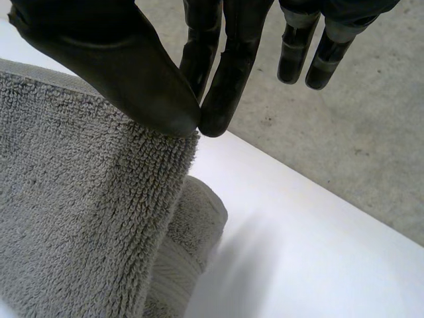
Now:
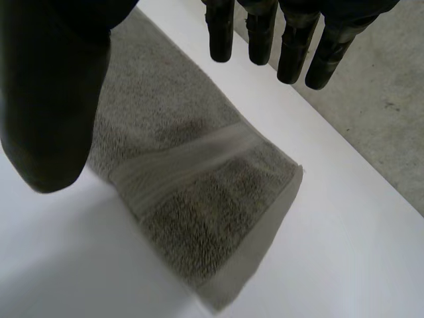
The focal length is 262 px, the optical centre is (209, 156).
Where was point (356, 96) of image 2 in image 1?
[326, 149]
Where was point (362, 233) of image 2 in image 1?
[385, 295]
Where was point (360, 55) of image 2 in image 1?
[318, 114]
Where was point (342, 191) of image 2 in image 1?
[348, 251]
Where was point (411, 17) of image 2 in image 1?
[349, 77]
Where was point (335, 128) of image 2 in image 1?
[316, 182]
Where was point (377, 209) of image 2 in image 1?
[387, 259]
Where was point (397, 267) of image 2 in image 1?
out of view
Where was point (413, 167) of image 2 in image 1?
[401, 204]
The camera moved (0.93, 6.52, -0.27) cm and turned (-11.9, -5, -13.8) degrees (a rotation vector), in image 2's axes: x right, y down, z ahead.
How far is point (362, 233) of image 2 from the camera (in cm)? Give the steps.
Same point in image 1: (385, 295)
Lens distortion: small
With the camera's turn undone = (385, 295) rotated by (11.9, 5, 13.8) degrees = (369, 275)
Disparity in y = 275 - 233 = 42 px
Pixels from centre = 275 - 156 = 119 px
Depth = (focal length * move down - pixels from centre * move ahead) / disparity = (262 * 6.52 - 119 * (-0.27)) / 42 = (1708.24 - (-32.13)) / 42 = 1740.37 / 42 = 41.4 cm
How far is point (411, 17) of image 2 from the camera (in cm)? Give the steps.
Same point in image 1: (349, 77)
Lens distortion: small
With the camera's turn undone = (349, 77) rotated by (11.9, 5, 13.8) degrees = (417, 52)
Disparity in y = 52 - 17 = 35 px
Pixels from centre = 52 - 156 = -104 px
Depth = (focal length * move down - pixels from centre * move ahead) / disparity = (262 * 6.52 - (-104) * (-0.27)) / 35 = (1708.24 - 28.08) / 35 = 1680.16 / 35 = 48.0 cm
